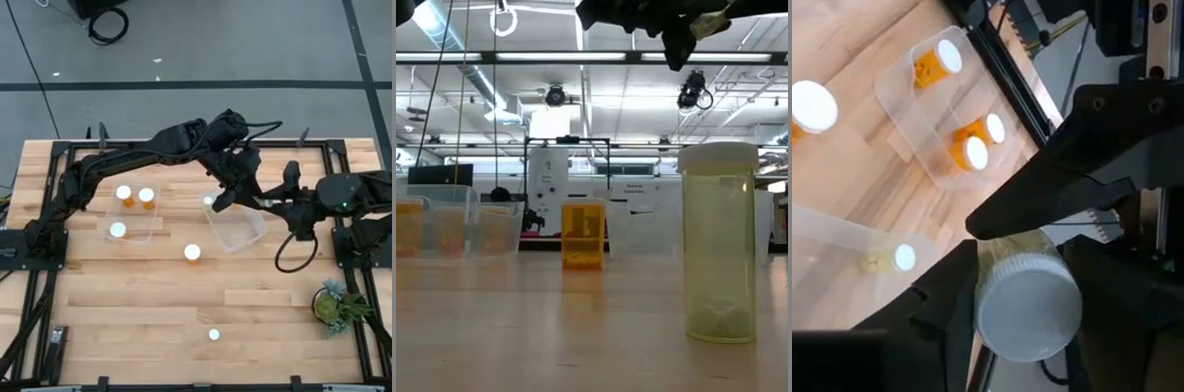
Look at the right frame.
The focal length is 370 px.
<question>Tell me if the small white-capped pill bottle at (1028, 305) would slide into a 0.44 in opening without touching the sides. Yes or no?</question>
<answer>No</answer>
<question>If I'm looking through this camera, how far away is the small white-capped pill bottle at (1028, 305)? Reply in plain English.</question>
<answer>In this image, the depth of the small white-capped pill bottle at (1028, 305) is roughly 3.6 in.</answer>
